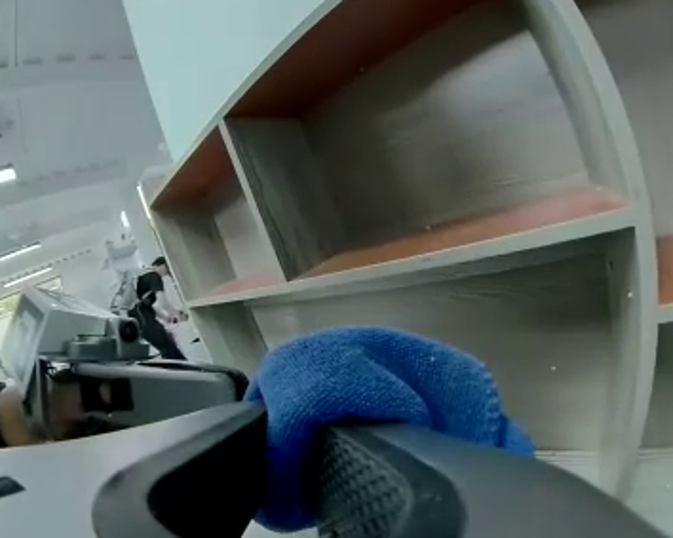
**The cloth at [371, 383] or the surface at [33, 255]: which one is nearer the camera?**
the cloth at [371, 383]

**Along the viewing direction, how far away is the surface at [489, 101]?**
25.4 centimetres

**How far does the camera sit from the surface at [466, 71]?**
25.2 centimetres

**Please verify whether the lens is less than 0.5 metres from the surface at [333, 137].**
yep

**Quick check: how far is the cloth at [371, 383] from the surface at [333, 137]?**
34.7 centimetres

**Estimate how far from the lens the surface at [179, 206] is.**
52.5 centimetres

